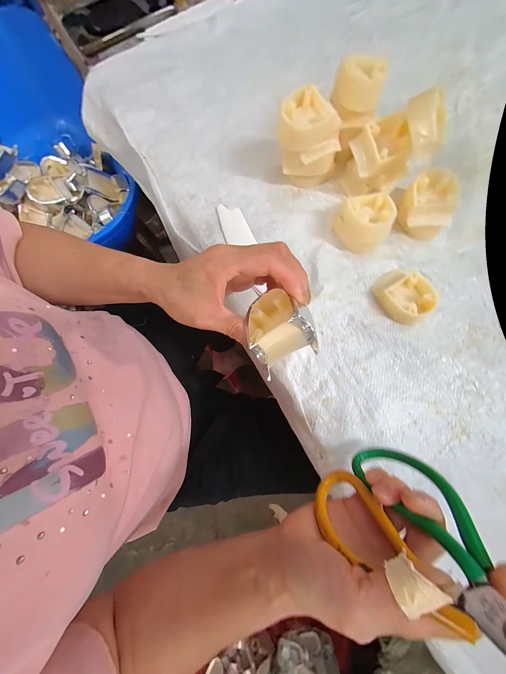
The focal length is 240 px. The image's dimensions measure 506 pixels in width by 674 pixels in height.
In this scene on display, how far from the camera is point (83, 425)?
0.181 metres

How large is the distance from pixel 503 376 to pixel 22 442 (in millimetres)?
431

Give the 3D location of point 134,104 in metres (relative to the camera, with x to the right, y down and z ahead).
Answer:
(-0.161, -0.316, 0.322)

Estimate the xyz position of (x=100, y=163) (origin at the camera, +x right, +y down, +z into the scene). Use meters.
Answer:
(-0.342, -0.388, 0.530)

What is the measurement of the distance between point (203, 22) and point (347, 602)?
2.177 feet

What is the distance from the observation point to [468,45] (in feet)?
1.119

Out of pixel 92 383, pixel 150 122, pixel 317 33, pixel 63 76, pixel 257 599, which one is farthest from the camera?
pixel 63 76

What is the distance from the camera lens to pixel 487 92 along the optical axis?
326mm

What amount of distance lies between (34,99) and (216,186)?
2.178 feet

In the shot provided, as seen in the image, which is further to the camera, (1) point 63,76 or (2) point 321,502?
(1) point 63,76

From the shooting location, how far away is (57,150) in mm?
578

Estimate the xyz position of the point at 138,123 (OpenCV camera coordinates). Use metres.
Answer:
(-0.154, -0.288, 0.319)

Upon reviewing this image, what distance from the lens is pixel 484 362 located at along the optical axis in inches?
10.13

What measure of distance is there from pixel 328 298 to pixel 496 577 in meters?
0.231

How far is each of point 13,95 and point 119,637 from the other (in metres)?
1.000

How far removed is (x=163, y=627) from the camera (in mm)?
180

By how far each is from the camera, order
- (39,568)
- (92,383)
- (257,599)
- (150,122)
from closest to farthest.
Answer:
(39,568), (257,599), (92,383), (150,122)

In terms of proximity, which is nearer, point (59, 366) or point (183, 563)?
point (59, 366)

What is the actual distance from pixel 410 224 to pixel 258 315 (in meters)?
0.219

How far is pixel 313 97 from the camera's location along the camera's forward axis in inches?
9.45

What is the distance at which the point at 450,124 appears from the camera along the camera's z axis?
12.50 inches

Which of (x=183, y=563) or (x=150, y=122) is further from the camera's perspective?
(x=150, y=122)

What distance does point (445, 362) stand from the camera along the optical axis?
25.9 centimetres
